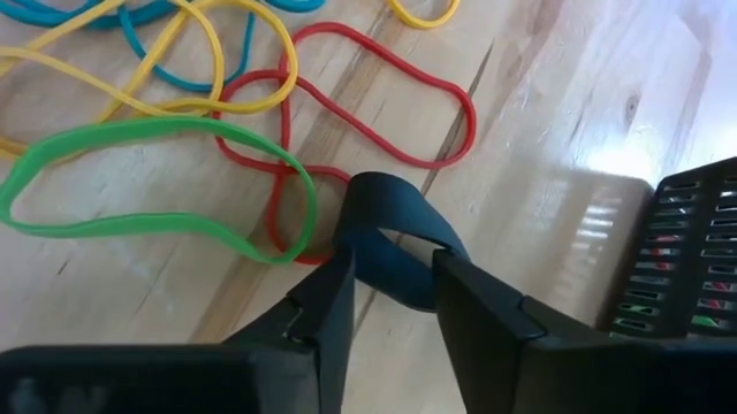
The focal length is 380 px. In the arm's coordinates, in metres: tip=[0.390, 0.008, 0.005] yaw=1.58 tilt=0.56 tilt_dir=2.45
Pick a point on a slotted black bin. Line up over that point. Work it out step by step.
Slotted black bin: pixel (674, 300)
Where the gripper would land: (392, 266)
Offset right in the image ≈ 0.115 m
Offset up in the image ≈ -0.016 m
Image right, in the arm's axes = (cos(yaw), sin(yaw)) = (cos(1.58), sin(1.58)) = (-0.009, 1.000)
Image up, in the arm's axes = (-sin(yaw), cos(yaw)) = (-1.000, -0.009)
Move = offset right * image right + offset up * image up = 0.115 * (-0.009, 1.000) + (-0.016) * (-1.000, -0.009) = (0.015, 0.115) m
Goal = tip + move = (0.390, 0.008) + (0.015, 0.115) = (0.405, 0.123) m
Length of the move = sqrt(0.015^2 + 0.115^2) = 0.116 m
Lined up to begin with (within 0.02 m)? 0.116 >= 0.02, so no
